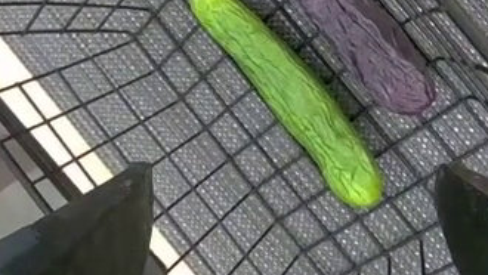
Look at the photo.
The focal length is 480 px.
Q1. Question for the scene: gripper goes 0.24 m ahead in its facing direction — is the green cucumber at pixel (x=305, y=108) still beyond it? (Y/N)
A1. N

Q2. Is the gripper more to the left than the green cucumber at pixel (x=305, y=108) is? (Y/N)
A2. Y

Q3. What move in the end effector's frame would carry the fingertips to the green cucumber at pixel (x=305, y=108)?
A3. 0.018 m to the right, 0.049 m down and 0.166 m forward

